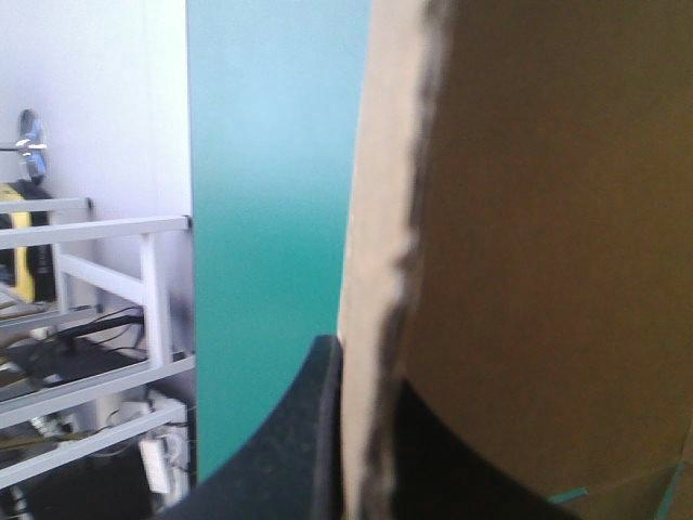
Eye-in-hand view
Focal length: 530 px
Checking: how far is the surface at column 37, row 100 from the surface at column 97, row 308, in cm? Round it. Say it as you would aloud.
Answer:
One hundred seven centimetres
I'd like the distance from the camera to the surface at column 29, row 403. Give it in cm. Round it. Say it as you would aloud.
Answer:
One hundred seventy-five centimetres
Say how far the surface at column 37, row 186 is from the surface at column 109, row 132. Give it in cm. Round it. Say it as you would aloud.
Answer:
Eighty-six centimetres
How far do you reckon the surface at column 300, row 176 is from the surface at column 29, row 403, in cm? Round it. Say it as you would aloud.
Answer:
One hundred seventy-five centimetres
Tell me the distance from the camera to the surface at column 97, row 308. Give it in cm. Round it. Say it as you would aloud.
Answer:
Two hundred fifty-two centimetres
